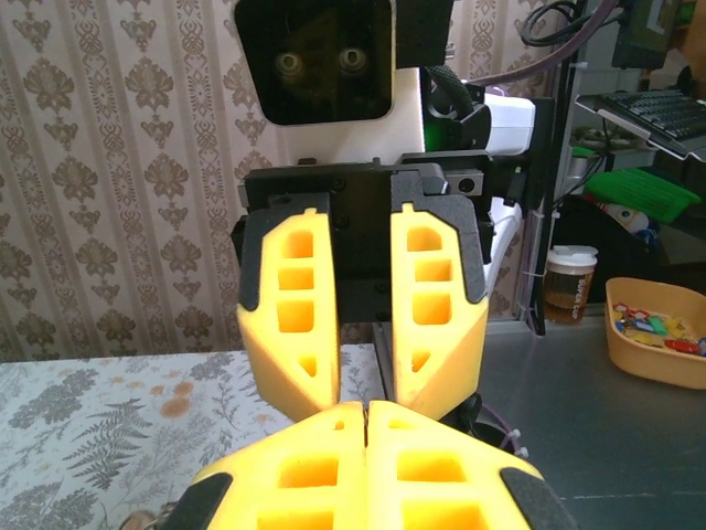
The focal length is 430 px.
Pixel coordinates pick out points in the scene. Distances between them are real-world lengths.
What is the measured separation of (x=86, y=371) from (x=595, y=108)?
35.23 inches

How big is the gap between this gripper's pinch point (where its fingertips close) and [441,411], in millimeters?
28

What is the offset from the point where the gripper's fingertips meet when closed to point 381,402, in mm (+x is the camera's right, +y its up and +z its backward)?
(3, 6, 5)

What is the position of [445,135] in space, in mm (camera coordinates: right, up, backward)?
(51, 76, -250)

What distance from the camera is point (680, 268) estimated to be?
3.706 ft

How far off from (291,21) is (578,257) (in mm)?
772

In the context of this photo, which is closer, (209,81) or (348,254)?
(348,254)

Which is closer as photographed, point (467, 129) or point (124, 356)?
point (467, 129)

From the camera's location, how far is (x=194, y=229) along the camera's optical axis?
71.8 cm

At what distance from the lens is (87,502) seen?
1.581 ft

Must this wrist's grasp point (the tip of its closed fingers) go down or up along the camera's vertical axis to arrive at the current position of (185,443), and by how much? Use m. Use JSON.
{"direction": "down", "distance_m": 0.199}

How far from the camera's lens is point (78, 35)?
0.591 m

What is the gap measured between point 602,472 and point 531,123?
1.375 ft

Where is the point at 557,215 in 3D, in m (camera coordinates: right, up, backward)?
(0.341, 0.084, -0.725)

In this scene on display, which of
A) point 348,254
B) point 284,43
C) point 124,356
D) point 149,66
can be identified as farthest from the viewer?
point 124,356

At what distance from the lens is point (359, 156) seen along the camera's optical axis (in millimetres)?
159

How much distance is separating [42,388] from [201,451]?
1.023 feet

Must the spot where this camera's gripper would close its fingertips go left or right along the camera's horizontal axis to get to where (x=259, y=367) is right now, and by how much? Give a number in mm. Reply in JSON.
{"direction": "left", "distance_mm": 28}

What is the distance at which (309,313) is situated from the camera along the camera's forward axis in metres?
0.120

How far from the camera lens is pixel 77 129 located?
64.2cm

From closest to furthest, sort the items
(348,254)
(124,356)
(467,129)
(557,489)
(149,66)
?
(348,254) → (467,129) → (557,489) → (149,66) → (124,356)

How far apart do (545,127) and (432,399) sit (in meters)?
0.435

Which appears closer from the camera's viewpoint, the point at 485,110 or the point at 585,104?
the point at 485,110

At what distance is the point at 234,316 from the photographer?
79.3 cm

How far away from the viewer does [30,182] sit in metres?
0.668

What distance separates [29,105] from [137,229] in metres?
0.226

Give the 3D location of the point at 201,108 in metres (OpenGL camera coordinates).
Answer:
(-0.233, 0.235, -0.641)
